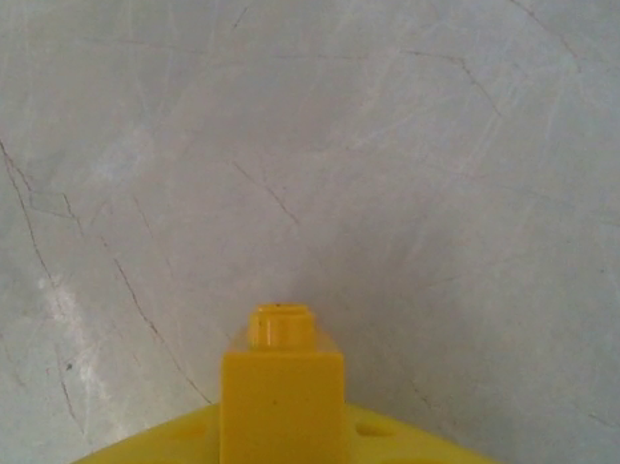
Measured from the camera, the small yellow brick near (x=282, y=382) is 6.6 cm away.
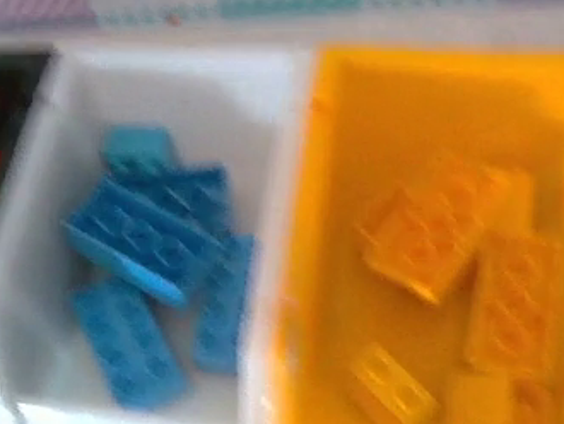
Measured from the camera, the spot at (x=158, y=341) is 29.4 cm away.
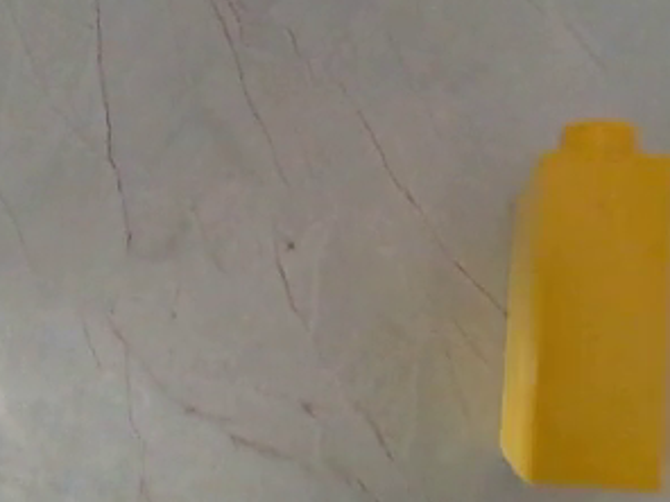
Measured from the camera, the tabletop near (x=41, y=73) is 14.7 cm away.
